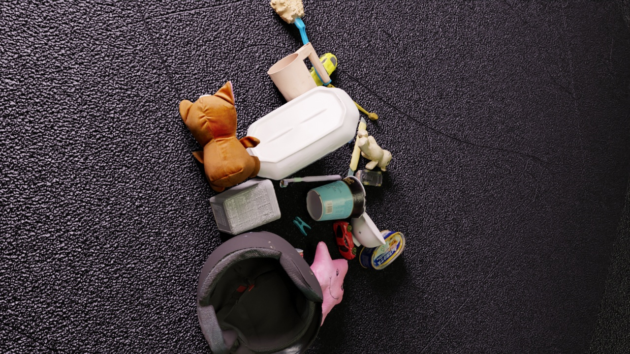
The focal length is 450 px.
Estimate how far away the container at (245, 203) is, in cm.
95.4
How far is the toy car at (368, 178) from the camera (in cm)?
123.0
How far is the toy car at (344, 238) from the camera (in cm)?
116.4
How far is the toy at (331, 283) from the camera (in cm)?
110.9
